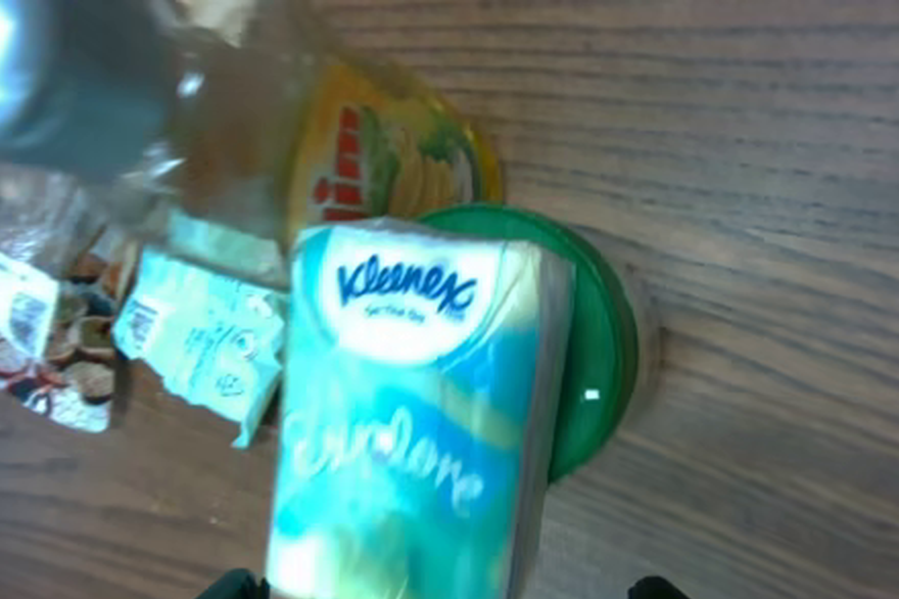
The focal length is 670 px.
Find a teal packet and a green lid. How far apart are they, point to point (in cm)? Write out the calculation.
Teal packet: pixel (432, 309), depth ≈ 11.8 cm
Green lid: pixel (599, 379), depth ≈ 13.6 cm
Offset across the image ≈ 3.6 cm
Depth offset = 13.6 − 11.8 = 1.8 cm
Straight-line distance = √(offset across the image² + depth offset²) = √(3.6² + 1.8²) = 4.0 cm
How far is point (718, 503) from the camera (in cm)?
20.6
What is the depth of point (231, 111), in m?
0.112
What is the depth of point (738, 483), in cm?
20.4
